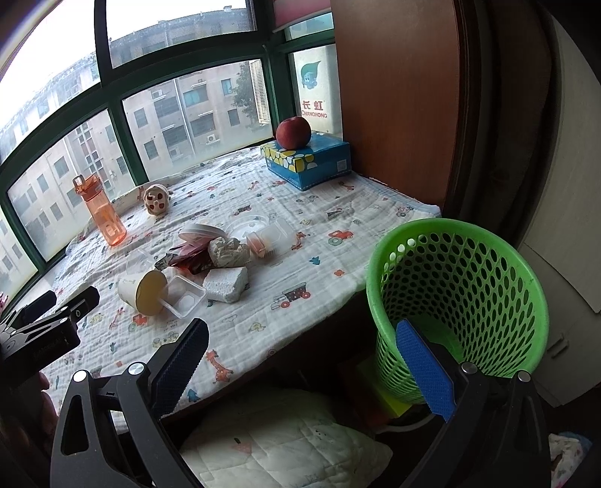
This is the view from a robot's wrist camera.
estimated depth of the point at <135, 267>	16.5 in
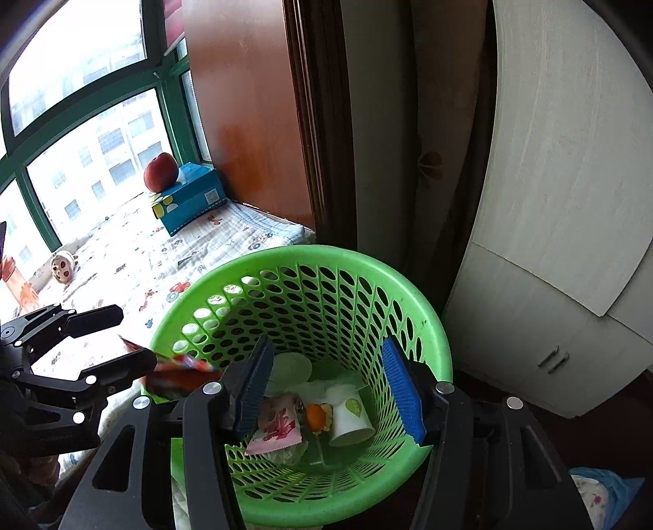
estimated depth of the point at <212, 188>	18.7 in
